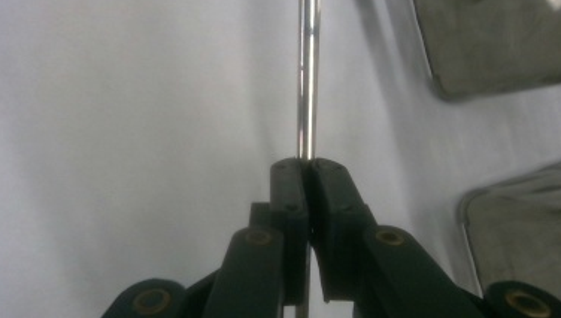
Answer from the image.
Prompt: I need the actual distance from pixel [73, 102] to pixel [476, 170], not the on-screen one. Roughly is fine.
Response: 18 cm

Prompt: From this vantage point, how far off is pixel [251, 181]? Roughly is fine.
Response: 14 cm

Prompt: What's the 3D distance pixel [72, 279] to pixel [251, 181]? Roughly is fine.
Response: 9 cm

Prompt: What distance separates pixel [408, 224] from the camera? Roughly is fine.
Response: 15 cm

Prompt: Could you estimate how far pixel [73, 102] is from the camera? Roughly is fine.
Response: 14 cm

Prompt: What's the straight distance from pixel [408, 224] over to pixel [282, 129]? Roughly is fine.
Response: 7 cm

Prompt: Estimate depth: pixel [424, 117]. Roughly is fine.
Response: 15 cm

